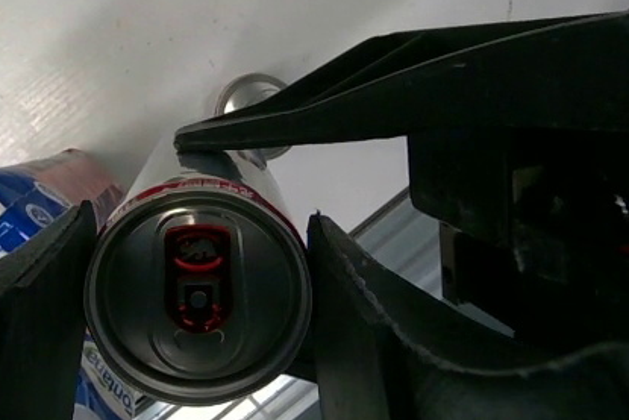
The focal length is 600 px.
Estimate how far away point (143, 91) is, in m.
0.472
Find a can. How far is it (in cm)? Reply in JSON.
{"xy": [196, 294], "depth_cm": 12.9}
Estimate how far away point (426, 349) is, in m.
0.067
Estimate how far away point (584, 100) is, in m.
0.110
